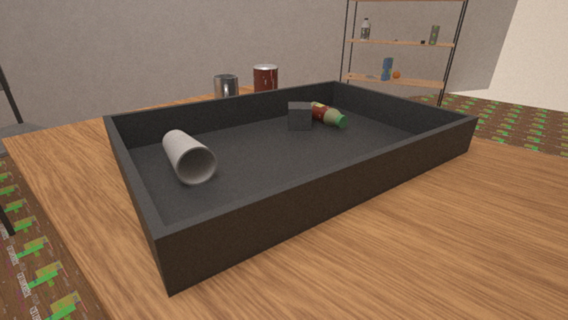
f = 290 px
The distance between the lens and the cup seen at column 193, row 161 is 51 centimetres.
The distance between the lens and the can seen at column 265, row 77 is 83 centimetres.
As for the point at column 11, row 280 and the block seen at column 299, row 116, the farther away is the point at column 11, row 280.
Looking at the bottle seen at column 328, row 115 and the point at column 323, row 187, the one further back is the bottle seen at column 328, row 115.
